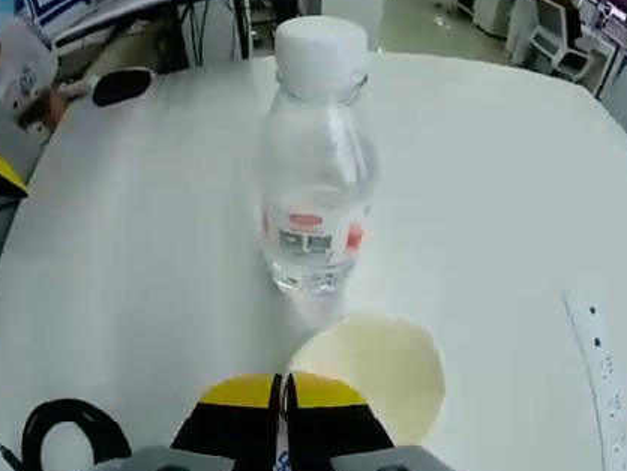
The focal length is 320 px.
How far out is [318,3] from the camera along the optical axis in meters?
1.458

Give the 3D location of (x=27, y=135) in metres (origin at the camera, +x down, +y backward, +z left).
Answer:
(-0.146, -0.296, 0.404)

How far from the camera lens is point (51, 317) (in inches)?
7.71

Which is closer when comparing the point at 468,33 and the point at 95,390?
the point at 95,390

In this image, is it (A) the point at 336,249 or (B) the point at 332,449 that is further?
(A) the point at 336,249

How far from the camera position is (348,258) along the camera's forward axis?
0.556 feet

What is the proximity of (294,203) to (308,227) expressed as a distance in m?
0.014

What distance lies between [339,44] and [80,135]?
0.414 metres

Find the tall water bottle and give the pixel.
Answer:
[314, 170]

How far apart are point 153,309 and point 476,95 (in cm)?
50.6

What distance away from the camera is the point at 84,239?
24.2cm

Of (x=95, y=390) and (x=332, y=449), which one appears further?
(x=95, y=390)

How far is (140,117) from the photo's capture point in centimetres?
34.7

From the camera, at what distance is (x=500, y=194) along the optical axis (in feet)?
0.964

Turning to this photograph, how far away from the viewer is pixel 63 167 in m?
0.296

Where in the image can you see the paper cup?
(374, 372)

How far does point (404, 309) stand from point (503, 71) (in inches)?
22.29

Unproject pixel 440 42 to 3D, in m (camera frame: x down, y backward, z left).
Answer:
(-1.823, -2.446, -1.264)

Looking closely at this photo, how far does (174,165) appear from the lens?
0.296 meters
